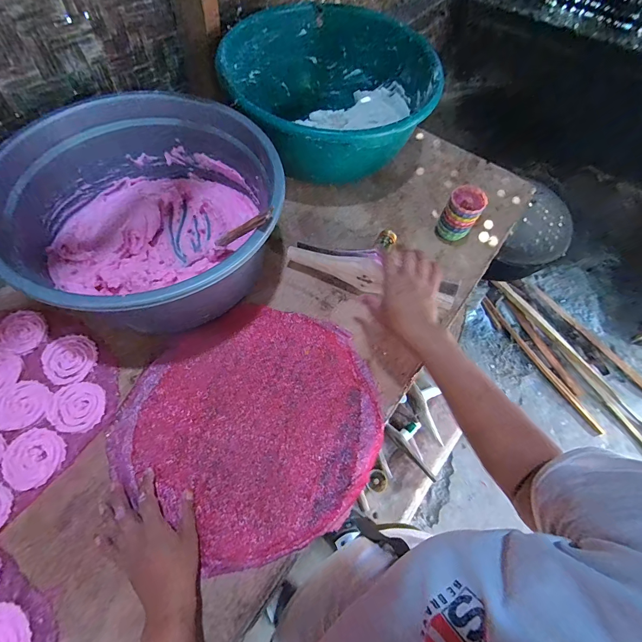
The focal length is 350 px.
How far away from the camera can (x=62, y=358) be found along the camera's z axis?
543 millimetres

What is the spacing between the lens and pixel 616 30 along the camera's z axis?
1.346 meters

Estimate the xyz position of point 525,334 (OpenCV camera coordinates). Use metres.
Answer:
(0.976, 0.066, 1.678)

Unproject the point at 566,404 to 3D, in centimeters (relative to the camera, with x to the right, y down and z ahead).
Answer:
(108.6, 36.8, 155.0)

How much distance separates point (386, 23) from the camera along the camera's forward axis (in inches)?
29.99

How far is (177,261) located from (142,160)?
21.8 cm

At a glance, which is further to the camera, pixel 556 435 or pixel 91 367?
pixel 556 435

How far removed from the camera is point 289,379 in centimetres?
55.9

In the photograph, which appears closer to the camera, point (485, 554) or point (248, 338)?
point (485, 554)

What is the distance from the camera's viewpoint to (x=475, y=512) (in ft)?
4.271

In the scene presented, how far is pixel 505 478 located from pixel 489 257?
42.5 centimetres

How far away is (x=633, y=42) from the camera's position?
1.340 metres

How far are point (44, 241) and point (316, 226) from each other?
1.536 feet

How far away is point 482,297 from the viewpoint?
1679 millimetres

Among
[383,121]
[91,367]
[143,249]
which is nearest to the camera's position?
[91,367]

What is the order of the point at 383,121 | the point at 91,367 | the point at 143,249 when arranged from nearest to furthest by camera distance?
the point at 91,367 → the point at 143,249 → the point at 383,121

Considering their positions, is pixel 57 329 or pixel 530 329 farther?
pixel 530 329

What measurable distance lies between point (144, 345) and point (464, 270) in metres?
0.590

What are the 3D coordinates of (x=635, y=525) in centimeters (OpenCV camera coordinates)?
(18.9, 12.3, 21.1)

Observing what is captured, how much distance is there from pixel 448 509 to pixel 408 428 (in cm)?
48.6

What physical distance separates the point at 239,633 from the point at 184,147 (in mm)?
758

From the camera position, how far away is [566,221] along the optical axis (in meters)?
1.502

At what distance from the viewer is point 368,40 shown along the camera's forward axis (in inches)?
31.75
